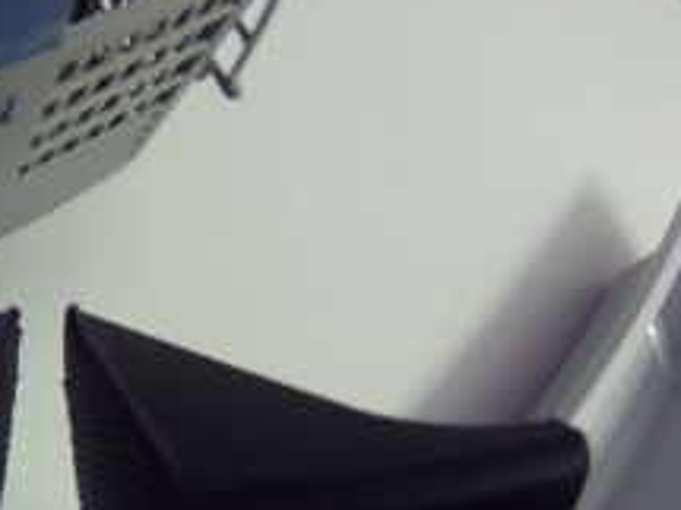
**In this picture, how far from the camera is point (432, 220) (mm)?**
288 mm

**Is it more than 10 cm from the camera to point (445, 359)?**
Yes

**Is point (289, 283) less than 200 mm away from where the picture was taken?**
No

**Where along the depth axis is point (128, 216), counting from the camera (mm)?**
219 mm

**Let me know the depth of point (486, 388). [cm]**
27.9 cm

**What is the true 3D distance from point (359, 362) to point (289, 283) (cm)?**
3.7 cm

